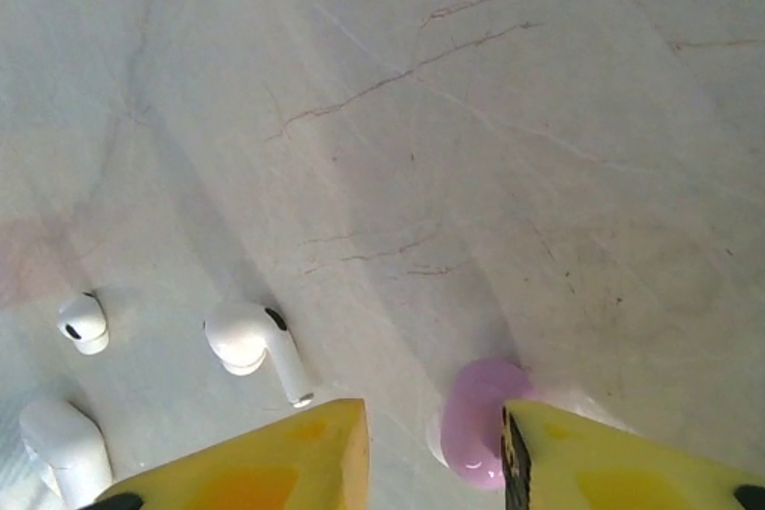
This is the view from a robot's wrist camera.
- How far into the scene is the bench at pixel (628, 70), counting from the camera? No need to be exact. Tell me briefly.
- I'd estimate 3 inches.
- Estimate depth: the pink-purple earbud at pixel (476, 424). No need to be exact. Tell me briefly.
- Close to 4 inches.
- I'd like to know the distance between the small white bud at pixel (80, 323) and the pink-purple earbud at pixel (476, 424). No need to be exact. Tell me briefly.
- ~7 inches
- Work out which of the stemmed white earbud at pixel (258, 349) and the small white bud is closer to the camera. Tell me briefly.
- I'd say the stemmed white earbud.
